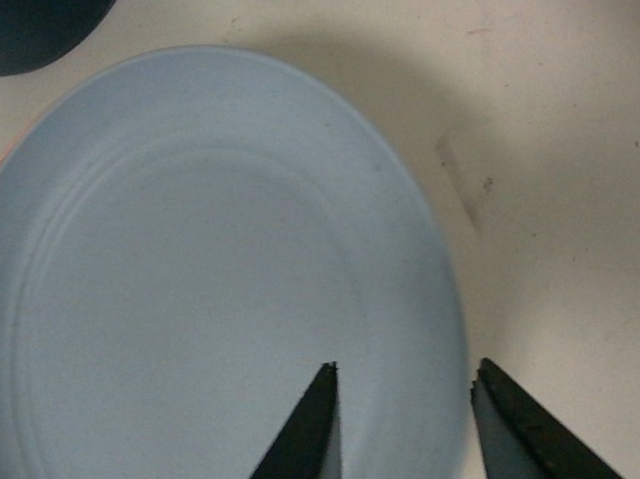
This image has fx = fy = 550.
Tell me the distance from the viewpoint to the point at (184, 148). (Unit: millimeters) Just the number. Answer: 242
Q: distance between the point at (318, 48) and the point at (41, 342)? (Unit: millimeters) Just the number. Answer: 184
From this vantage point, how far off is the point at (41, 342)? (Unit: millimeters) Just the number. Answer: 254
Find out if the point at (318, 48) is farther than 100mm from the camera
Yes or no? Answer: Yes.
